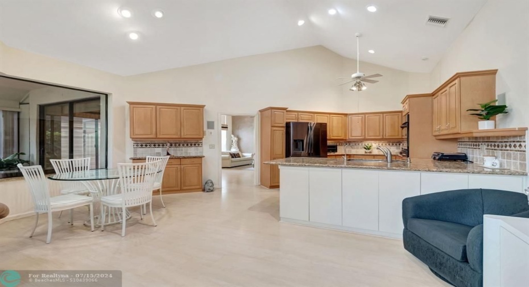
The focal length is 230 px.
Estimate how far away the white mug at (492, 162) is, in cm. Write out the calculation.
Opposite edges: (483, 161), (499, 161)
Real size ~ 18.8 cm
Size in pixels = 499 - 483 = 16 px
Distance = focal length * real size / size in pixels = 230 * 18.8 / 16 = 270.2 cm
